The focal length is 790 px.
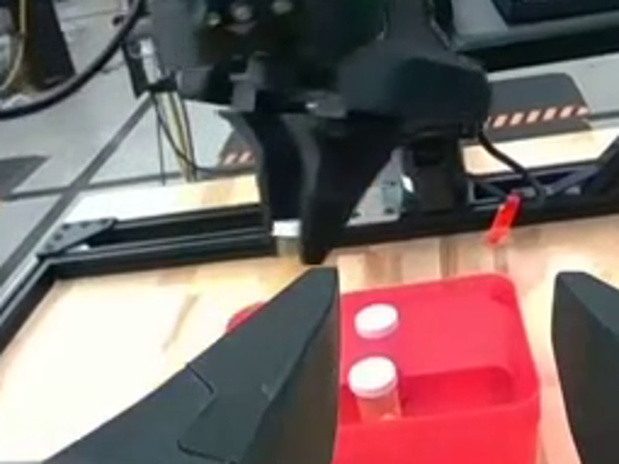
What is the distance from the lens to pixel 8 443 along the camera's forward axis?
56.5cm

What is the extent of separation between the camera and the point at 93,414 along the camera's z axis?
57.1 cm

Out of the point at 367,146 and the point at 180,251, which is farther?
the point at 180,251

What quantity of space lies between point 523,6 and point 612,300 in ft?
3.050

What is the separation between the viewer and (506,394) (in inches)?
19.26

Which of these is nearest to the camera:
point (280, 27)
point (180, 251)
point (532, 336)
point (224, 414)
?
point (224, 414)

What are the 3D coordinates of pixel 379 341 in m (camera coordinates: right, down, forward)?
(0.046, 0.069, 0.506)

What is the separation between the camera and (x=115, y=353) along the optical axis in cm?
62.9

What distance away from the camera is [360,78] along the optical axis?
0.310 metres

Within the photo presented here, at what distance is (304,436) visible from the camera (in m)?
0.081

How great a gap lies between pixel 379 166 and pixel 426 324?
16.2 centimetres

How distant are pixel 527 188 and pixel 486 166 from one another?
2.54 inches

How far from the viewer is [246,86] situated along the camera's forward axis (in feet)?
1.256

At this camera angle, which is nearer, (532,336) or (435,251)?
(532,336)

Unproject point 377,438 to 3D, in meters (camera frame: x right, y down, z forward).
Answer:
(0.036, 0.104, 0.406)

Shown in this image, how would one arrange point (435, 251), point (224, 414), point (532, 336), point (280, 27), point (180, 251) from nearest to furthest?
point (224, 414) → point (280, 27) → point (532, 336) → point (435, 251) → point (180, 251)

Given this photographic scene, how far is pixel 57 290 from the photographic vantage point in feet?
2.400

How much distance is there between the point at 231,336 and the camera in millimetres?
85

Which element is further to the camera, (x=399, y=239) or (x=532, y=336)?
(x=399, y=239)

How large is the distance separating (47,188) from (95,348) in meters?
2.634

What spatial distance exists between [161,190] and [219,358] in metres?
0.806

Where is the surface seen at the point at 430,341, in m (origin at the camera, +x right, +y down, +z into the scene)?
(0.079, 0.069, 0.507)

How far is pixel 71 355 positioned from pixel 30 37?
3.966 m
